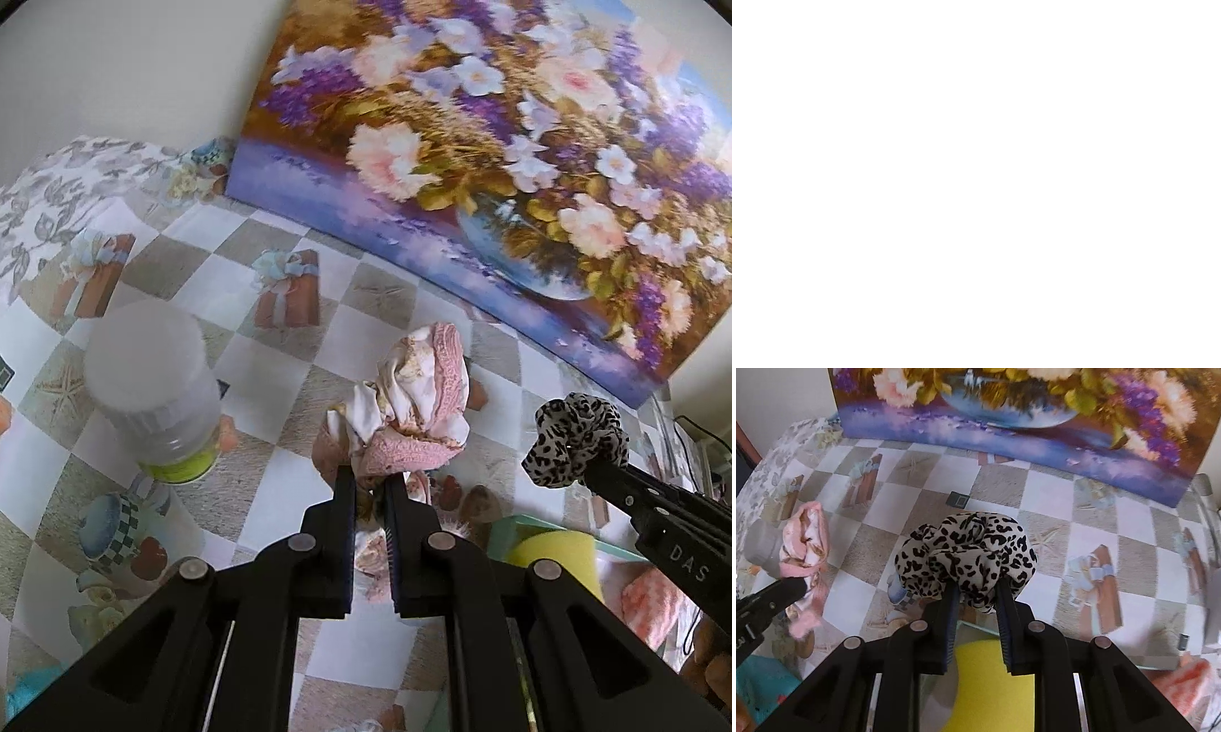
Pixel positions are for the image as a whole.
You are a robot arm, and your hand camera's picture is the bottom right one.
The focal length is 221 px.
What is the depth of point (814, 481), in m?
0.311
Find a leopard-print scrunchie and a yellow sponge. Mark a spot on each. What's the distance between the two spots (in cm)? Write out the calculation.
Leopard-print scrunchie: at (967, 557), depth ≈ 11.0 cm
Yellow sponge: at (988, 690), depth ≈ 12.9 cm
Gap in the image plane ≈ 10.5 cm
Depth gap = 12.9 − 11.0 = 1.9 cm
Straight-line distance = √(gap in the image plane² + depth gap²) = √(10.5² + 1.9²) = 10.7 cm
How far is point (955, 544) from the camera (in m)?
0.124
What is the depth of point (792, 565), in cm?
12.0
